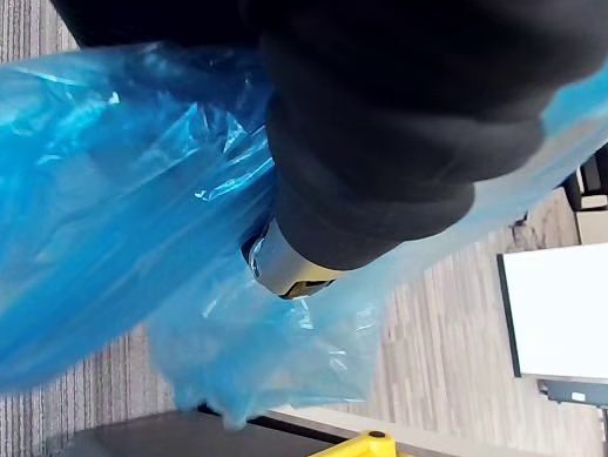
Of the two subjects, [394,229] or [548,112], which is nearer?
[394,229]

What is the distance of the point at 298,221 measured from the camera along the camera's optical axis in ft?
0.298

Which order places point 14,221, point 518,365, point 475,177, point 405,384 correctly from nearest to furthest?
1. point 475,177
2. point 14,221
3. point 405,384
4. point 518,365

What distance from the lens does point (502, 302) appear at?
6.928 ft

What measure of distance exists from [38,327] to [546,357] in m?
2.642

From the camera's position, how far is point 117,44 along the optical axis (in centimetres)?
8.7

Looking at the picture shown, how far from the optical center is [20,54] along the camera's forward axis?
55.1 cm

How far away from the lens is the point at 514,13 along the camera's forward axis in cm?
4.5

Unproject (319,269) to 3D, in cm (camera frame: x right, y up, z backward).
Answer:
(0.5, -1.3, -10.9)

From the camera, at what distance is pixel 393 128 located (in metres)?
0.062

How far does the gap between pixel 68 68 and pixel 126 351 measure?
0.636m

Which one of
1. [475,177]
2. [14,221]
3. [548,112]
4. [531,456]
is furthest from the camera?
[531,456]

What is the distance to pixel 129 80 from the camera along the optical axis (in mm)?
87

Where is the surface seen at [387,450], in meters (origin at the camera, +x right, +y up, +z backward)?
(0.088, -0.235, -0.383)

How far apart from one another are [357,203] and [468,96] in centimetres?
2.9

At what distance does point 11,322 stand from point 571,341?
104.40 inches

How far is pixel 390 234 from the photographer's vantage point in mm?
91

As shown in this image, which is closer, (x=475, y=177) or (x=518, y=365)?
(x=475, y=177)

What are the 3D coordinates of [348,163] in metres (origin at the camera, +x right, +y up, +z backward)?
(0.008, 0.012, -0.068)

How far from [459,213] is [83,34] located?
11.0 cm

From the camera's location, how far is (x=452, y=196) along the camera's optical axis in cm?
7.7

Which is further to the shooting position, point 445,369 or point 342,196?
point 445,369
